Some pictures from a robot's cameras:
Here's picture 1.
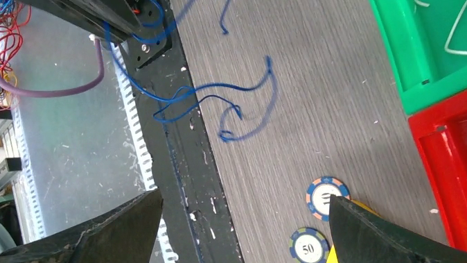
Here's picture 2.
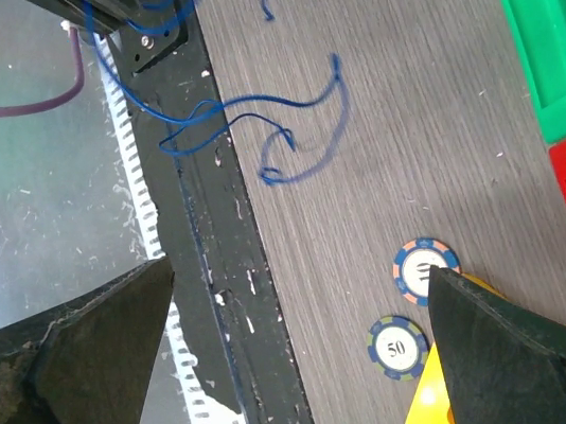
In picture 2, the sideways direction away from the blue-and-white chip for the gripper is left.
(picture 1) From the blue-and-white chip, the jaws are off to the left as seen in the photo.
